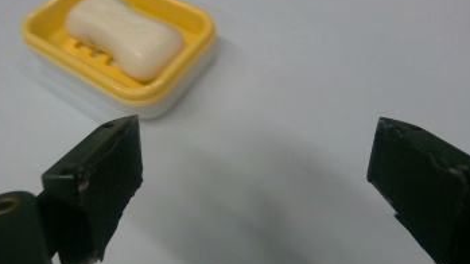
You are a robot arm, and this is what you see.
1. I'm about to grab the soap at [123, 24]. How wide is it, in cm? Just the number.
3.8
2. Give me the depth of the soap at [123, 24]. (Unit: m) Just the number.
0.204
